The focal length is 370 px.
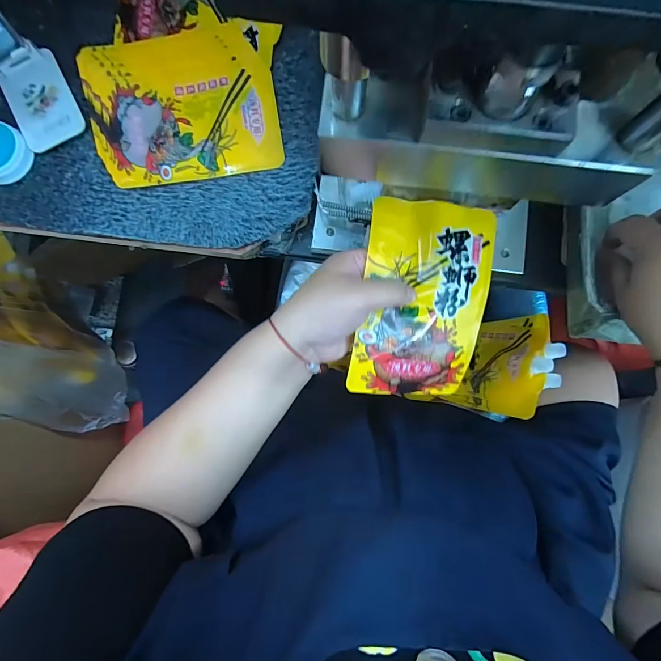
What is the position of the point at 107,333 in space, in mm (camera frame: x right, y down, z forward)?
(-616, 9, 1004)

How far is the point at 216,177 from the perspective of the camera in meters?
0.39

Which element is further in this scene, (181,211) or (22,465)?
(22,465)

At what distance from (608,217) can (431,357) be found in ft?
0.77

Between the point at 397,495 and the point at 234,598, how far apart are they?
157 mm

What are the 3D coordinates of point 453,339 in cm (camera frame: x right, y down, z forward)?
(11.2, 0.9, 34.3)

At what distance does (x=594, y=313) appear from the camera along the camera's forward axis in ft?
1.11

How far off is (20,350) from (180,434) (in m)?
0.51

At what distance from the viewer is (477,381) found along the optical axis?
553 millimetres

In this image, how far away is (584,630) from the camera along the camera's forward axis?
0.750ft

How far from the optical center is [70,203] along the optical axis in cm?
39.1

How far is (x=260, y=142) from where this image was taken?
397mm

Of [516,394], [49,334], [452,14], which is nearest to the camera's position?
[452,14]

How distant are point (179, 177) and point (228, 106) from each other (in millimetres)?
91

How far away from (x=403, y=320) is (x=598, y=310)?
17.3 cm

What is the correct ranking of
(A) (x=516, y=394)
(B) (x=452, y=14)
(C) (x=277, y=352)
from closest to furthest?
(B) (x=452, y=14), (C) (x=277, y=352), (A) (x=516, y=394)

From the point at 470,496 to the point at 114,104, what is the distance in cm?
53.1

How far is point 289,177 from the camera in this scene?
0.39m

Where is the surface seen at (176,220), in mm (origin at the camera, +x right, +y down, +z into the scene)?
(-163, -115, 390)

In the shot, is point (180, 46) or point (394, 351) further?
point (180, 46)

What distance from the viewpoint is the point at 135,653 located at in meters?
0.18

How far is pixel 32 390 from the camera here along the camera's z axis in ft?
2.04

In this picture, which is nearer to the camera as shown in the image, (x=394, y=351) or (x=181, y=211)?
(x=394, y=351)
